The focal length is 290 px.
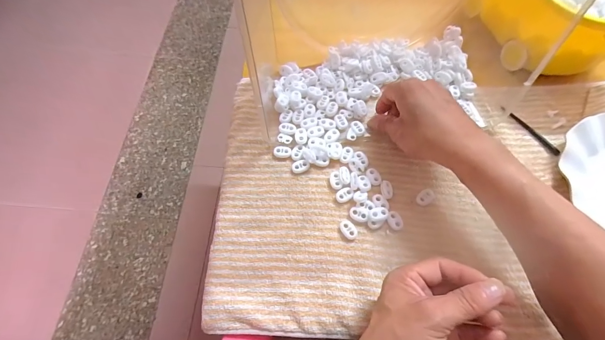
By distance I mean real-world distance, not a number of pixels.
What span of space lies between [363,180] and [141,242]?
0.755 metres

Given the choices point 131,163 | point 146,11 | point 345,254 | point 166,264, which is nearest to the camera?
point 345,254

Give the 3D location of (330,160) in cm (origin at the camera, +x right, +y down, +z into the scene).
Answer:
(3.5, -1.2, 36.5)

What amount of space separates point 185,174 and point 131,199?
0.579 feet

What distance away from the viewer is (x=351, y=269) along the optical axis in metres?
0.316

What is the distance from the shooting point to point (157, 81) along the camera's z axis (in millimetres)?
1116

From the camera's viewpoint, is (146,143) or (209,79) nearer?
(146,143)

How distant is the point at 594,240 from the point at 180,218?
896 millimetres

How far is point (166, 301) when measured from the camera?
2.575ft

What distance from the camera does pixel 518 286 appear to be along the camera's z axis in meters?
0.306

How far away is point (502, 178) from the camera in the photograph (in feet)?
0.812

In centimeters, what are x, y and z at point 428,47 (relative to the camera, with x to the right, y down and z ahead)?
(17.8, -17.2, 41.2)

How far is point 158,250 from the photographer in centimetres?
83.8

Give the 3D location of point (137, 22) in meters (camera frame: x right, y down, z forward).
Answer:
(-0.848, -0.758, 1.494)

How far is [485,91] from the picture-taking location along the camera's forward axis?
0.399 m

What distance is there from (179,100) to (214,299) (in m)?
0.926

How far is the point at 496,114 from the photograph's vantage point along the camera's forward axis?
376mm

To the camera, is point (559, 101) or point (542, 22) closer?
point (542, 22)

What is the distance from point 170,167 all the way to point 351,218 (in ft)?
2.577

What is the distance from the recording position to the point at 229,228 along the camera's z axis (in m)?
0.339

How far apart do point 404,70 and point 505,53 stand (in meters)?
0.156

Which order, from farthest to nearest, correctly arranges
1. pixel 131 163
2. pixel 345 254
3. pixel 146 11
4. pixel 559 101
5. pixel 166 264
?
pixel 146 11 → pixel 131 163 → pixel 166 264 → pixel 559 101 → pixel 345 254

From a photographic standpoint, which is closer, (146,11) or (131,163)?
(131,163)
